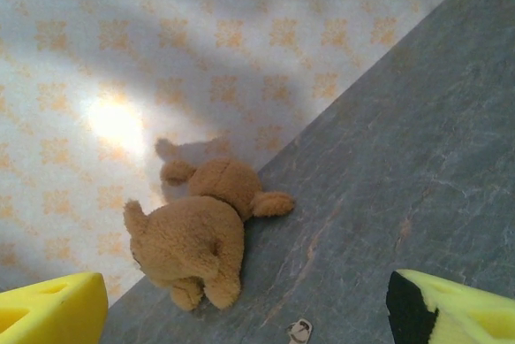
- Which direction on screen, down or up, brings the brown teddy bear to the small silver key?
A: up
B: down
- B: down
- Quick check: is the end effector to the right of the small silver key?
A: Yes
B: No
- B: No
- Are the gripper's fingertips right or left of the brown teddy bear from this viewpoint?
A: left
B: right
- B: right
